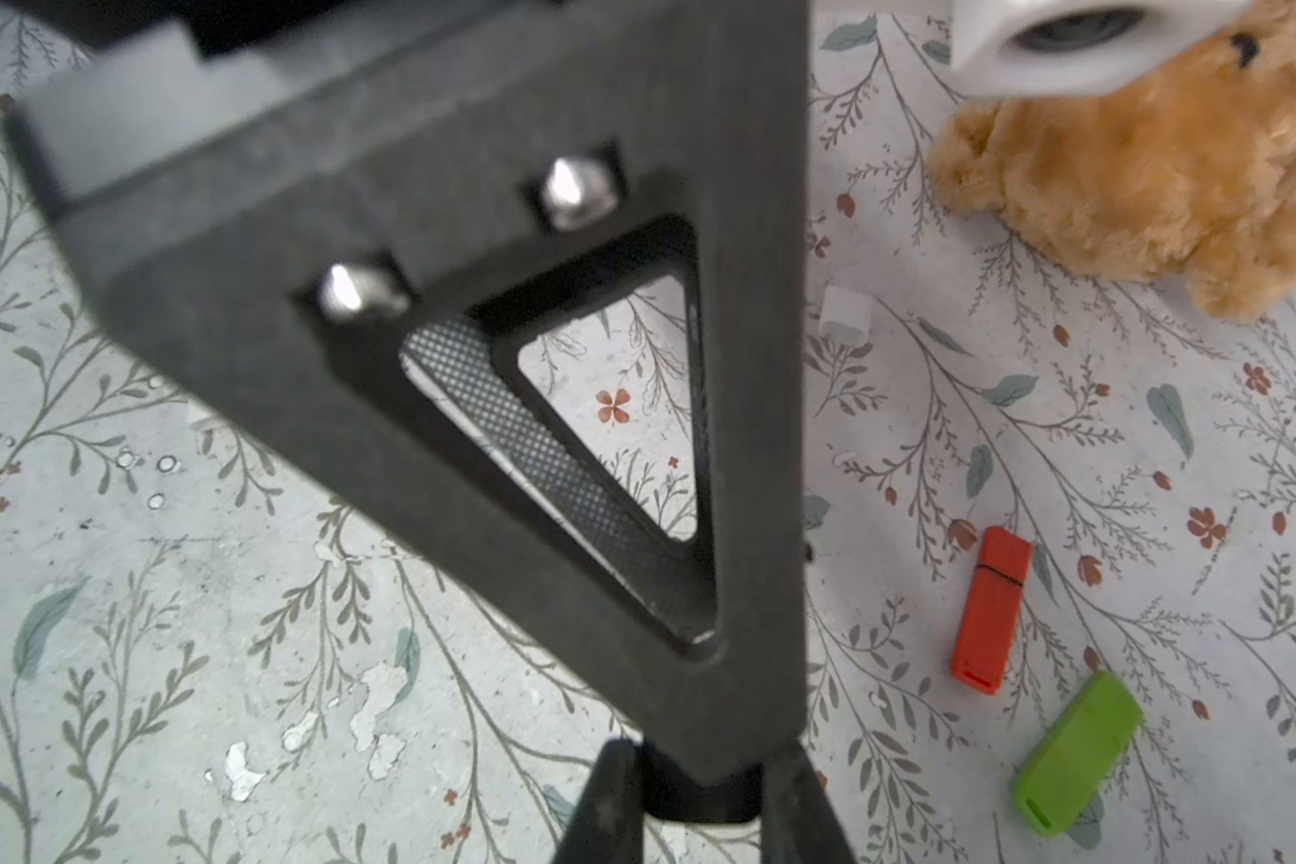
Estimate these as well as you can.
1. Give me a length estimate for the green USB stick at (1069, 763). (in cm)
It comes to about 5.9 centimetres.
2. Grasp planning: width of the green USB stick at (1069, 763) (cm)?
That'd be about 2.3 centimetres.
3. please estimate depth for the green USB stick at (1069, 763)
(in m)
Close to 0.223 metres.
